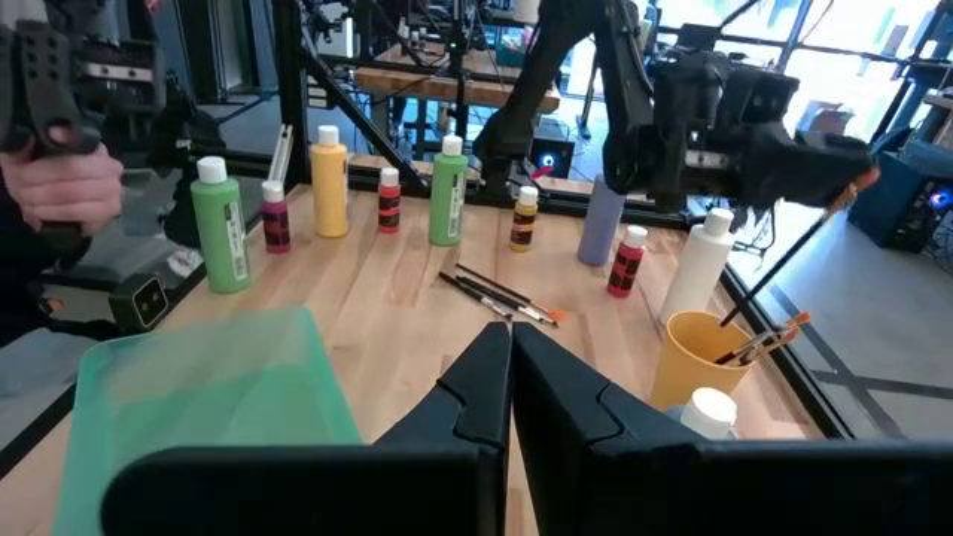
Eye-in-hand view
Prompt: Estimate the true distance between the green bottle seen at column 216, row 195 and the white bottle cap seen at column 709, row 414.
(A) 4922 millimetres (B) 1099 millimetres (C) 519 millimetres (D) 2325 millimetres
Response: C

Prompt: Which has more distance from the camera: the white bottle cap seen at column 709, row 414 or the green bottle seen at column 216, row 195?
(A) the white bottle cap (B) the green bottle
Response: B

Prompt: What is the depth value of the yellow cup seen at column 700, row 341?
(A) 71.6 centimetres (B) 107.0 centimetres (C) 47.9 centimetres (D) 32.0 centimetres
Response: C

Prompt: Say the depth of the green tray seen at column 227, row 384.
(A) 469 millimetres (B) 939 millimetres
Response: A

